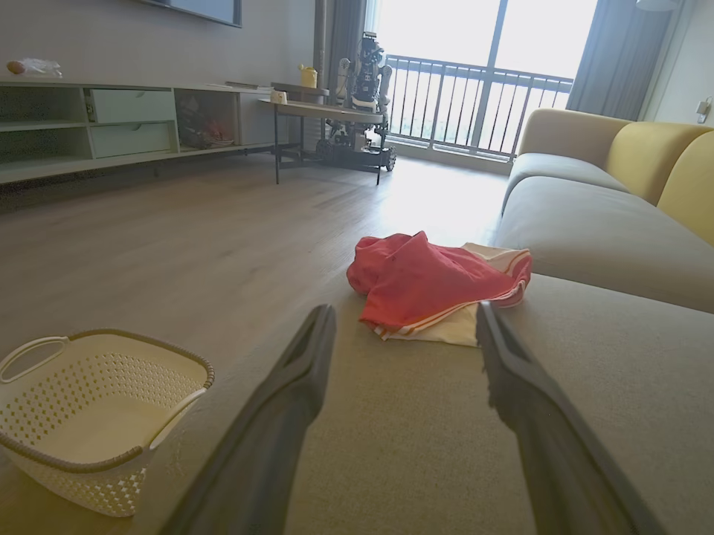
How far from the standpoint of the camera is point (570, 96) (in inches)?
113.45

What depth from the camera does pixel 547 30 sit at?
9.636 feet

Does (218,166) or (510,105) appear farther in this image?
(510,105)

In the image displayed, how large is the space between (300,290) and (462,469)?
97.6 cm

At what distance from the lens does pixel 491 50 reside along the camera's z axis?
319.0cm

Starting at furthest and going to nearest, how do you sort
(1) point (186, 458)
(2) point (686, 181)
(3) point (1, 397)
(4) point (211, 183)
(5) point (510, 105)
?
(5) point (510, 105), (4) point (211, 183), (2) point (686, 181), (3) point (1, 397), (1) point (186, 458)

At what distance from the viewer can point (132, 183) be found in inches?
82.07

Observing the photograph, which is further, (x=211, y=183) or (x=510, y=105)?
(x=510, y=105)

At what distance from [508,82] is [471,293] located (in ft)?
11.735

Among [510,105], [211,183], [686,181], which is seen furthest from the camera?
[510,105]

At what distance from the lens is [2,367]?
617mm

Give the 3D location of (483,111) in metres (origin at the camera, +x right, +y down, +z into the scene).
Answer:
(1.230, -1.527, 3.394)

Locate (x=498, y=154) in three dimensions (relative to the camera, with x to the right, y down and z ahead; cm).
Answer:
(140.3, -112.6, 346.2)

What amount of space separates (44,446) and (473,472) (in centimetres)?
74.6

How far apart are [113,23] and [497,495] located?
8.171 ft

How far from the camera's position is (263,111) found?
2.464m

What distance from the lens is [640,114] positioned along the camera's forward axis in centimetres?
258.4

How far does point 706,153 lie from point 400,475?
4.882 feet

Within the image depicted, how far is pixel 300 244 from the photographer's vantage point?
1.516 meters

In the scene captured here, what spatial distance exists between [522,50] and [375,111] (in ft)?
5.347

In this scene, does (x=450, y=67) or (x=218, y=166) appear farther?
(x=450, y=67)

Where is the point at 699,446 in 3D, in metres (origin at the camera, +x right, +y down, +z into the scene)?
(0.266, 0.141, 0.250)

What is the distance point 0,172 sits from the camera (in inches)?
58.32
